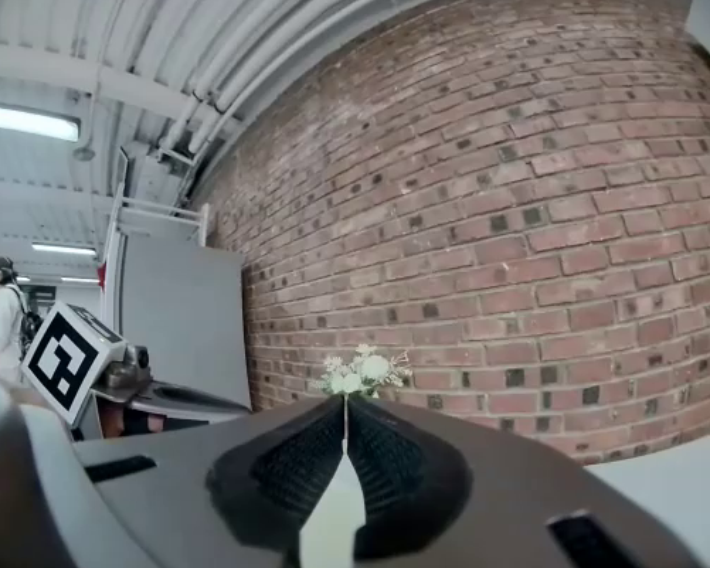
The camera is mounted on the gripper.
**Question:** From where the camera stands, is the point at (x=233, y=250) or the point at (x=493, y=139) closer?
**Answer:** It looks like the point at (x=493, y=139) is nearer.

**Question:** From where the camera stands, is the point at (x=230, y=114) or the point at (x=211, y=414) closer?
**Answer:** It looks like the point at (x=211, y=414) is nearer.

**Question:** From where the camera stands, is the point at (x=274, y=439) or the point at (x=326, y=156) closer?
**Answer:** It looks like the point at (x=274, y=439) is nearer.

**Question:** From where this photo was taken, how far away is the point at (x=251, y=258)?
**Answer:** I'd say 39.2 inches.

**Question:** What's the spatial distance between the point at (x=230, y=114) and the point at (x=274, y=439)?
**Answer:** Around 66.2 inches.

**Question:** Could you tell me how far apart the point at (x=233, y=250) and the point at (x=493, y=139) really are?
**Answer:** Estimated: 49.9 inches.

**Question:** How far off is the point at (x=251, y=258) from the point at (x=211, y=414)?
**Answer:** Estimated: 38.4 inches.

